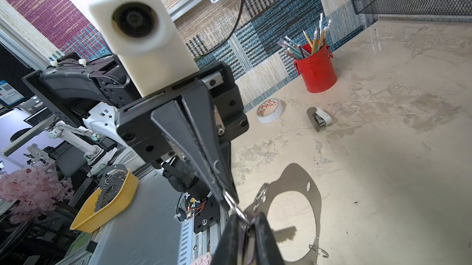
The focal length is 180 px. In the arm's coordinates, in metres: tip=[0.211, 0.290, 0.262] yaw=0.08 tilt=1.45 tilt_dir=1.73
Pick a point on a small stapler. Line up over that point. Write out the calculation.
Small stapler: pixel (319, 119)
Where the gripper would land: below the picture
Offset right in the picture ≈ 0.066 m
Offset up in the picture ≈ 0.316 m
Picture right, in the arm's axes = (cos(yaw), sin(yaw)) = (cos(0.08), sin(0.08)) = (0.997, 0.080)
Picture up, in the arm's axes = (-sin(yaw), cos(yaw)) = (-0.080, 0.997)
Move = offset right * picture right + offset up * picture up = 0.066 * (0.997, 0.080) + 0.316 * (-0.080, 0.997) = (0.041, 0.320) m
New position = tip + move = (0.211, 0.290) + (0.041, 0.320) = (0.252, 0.610) m
Length of the move = sqrt(0.041^2 + 0.320^2) = 0.323 m
Lined up before moving (within 0.02 m)? 0.323 >= 0.02, so no
